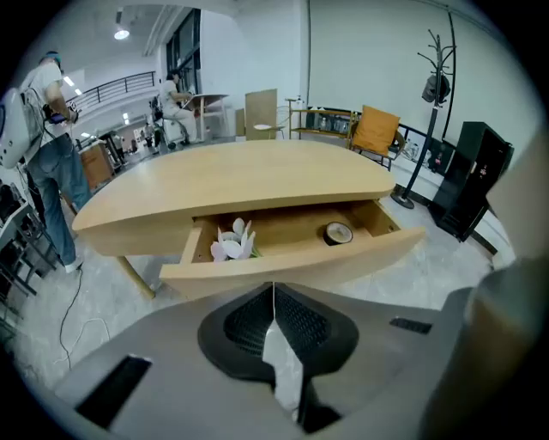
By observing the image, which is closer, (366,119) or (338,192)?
(338,192)

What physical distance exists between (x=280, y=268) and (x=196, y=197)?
0.469 ft

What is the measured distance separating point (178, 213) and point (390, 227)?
33.2 cm

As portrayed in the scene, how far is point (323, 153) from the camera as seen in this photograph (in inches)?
14.09

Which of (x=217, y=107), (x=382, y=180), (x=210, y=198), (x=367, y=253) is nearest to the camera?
(x=367, y=253)

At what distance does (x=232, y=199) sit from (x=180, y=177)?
16.8 centimetres

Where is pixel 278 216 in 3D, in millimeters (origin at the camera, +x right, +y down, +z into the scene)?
(10, -7, 275)

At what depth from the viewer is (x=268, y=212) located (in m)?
0.28

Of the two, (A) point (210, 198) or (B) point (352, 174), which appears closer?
(A) point (210, 198)

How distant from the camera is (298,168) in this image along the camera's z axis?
24.3 centimetres

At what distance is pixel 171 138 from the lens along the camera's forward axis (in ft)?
5.36

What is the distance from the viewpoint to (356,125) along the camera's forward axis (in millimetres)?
1007

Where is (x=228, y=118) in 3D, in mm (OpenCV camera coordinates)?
(-825, -1873, 1946)

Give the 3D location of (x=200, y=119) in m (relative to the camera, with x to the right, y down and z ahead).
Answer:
(-1.186, -1.627, 1.623)

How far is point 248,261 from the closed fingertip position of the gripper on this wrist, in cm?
3.5

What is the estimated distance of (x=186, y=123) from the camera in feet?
5.08

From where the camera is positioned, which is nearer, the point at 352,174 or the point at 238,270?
the point at 238,270

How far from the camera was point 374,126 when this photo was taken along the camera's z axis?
884 millimetres

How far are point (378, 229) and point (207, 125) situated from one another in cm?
261.7

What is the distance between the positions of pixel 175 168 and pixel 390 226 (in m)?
0.49

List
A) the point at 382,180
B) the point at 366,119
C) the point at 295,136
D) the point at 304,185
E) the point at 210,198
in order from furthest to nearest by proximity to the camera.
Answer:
the point at 295,136 > the point at 366,119 > the point at 382,180 > the point at 304,185 > the point at 210,198

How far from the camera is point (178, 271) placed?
0.322 ft

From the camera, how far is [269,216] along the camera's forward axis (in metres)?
0.28

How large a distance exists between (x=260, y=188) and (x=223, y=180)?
7.1 cm

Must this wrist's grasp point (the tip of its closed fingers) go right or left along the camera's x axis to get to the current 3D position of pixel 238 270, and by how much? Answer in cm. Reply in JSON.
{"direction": "left", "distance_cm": 3.8}

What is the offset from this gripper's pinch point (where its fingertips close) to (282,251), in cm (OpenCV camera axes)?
(0.7, -0.1, 10.5)
